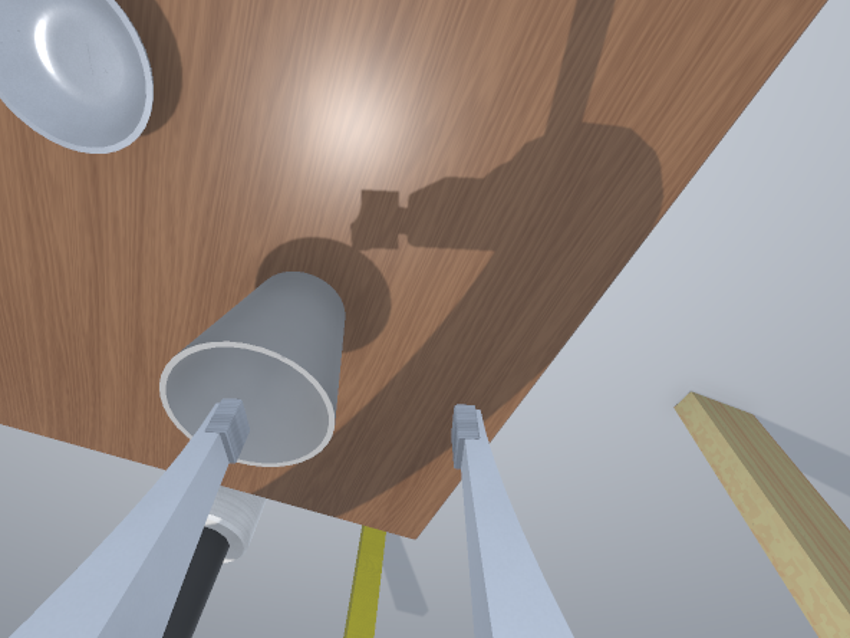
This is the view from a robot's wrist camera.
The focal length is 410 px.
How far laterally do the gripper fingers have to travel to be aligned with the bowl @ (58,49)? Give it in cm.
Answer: left: 15.0 centimeters
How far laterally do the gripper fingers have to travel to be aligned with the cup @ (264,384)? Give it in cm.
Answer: left: 7.0 centimeters
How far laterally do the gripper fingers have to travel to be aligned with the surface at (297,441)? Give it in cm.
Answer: left: 4.1 centimeters
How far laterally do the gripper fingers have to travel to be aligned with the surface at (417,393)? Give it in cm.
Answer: right: 2.4 centimeters
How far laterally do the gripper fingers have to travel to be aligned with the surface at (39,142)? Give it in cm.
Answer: left: 18.4 centimeters
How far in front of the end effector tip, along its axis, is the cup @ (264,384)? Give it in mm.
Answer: 85 millimeters
